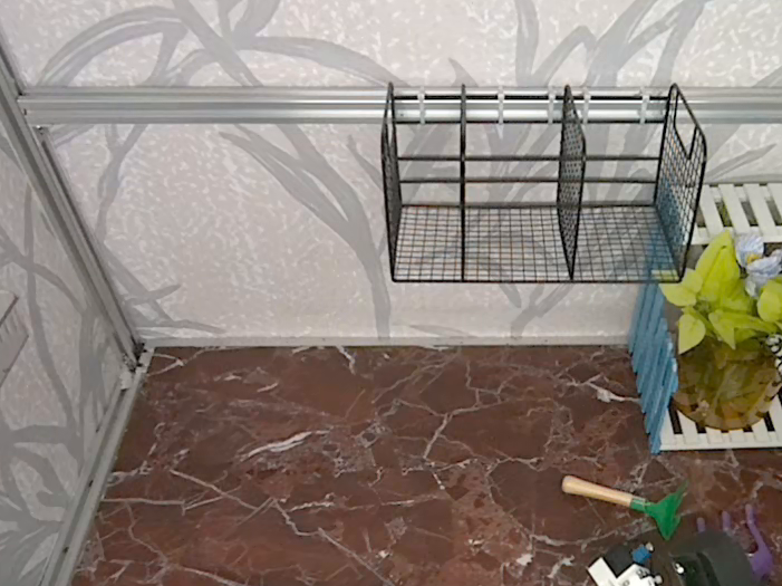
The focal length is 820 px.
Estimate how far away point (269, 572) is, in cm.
99.4
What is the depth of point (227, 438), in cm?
113.0
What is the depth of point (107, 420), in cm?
120.5
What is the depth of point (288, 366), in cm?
121.5
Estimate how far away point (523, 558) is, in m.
1.004
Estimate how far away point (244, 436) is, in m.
1.126
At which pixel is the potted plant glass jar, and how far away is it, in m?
(763, 323), 0.917 m
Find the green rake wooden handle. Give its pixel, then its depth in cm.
(664, 509), 104.5 cm
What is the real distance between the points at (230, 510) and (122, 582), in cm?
14.9
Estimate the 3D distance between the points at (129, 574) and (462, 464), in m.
0.430
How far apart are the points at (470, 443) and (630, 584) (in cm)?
35.7
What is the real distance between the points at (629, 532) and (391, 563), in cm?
29.9
